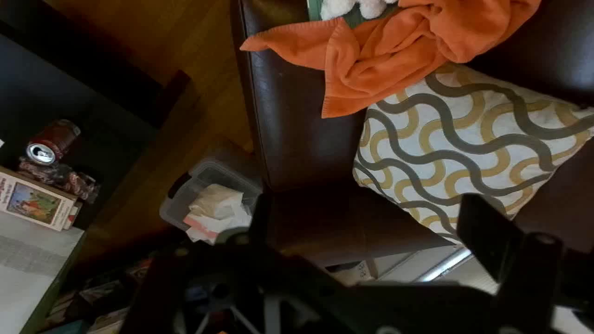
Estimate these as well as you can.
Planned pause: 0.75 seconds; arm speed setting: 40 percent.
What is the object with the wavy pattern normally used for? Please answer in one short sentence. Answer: It is normally used to provide comfort or support when sitting or resting.
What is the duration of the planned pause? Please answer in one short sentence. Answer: The planned pause lasts 0.75 seconds.
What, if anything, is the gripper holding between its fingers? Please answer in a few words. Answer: Nothing visible.
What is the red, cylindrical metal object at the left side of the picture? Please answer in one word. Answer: Can
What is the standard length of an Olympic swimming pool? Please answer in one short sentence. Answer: An Olympic swimming pool is 50 metres long.
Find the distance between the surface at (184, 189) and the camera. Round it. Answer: 118 cm
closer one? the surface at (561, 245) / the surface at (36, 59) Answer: the surface at (561, 245)
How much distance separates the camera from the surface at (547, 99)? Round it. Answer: 65 cm
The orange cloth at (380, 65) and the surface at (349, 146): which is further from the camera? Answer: the surface at (349, 146)
